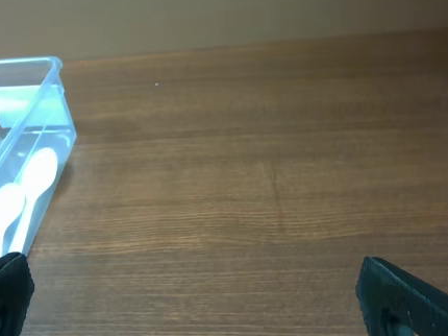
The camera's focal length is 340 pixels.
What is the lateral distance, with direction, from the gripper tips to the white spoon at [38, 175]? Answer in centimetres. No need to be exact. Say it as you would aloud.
Left: seventeen centimetres
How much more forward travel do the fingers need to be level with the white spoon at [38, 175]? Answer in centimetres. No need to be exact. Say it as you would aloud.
Twenty-four centimetres
